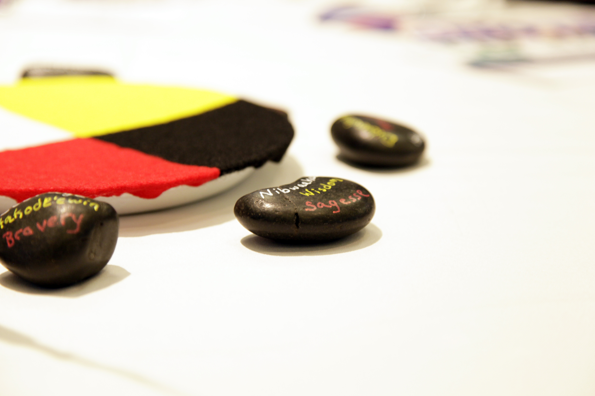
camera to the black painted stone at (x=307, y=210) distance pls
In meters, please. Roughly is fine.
0.34
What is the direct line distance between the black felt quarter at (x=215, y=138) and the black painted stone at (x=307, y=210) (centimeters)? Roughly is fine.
11
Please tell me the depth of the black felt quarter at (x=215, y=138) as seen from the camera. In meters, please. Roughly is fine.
0.43
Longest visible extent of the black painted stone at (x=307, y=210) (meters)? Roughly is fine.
0.06
